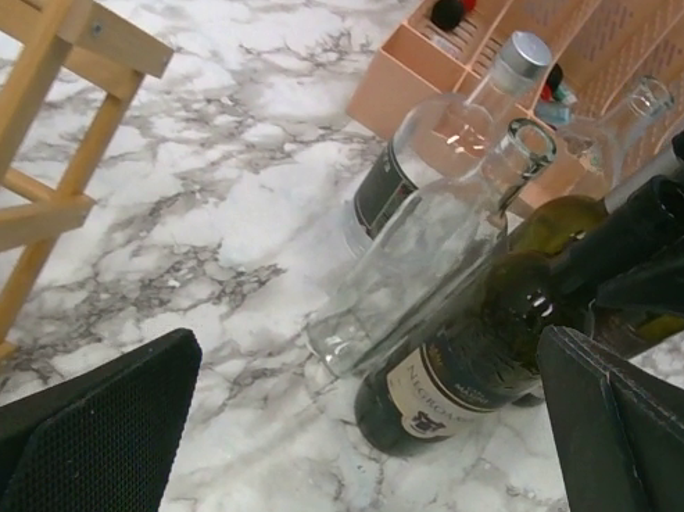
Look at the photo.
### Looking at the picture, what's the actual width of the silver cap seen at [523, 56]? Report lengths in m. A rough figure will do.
Something like 0.03 meters.

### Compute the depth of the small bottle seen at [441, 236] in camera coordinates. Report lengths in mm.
Estimated at 344 millimeters.

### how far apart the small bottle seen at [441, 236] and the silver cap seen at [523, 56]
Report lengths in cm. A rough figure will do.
I get 14 centimeters.

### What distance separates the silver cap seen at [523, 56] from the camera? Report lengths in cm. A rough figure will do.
39 centimeters.

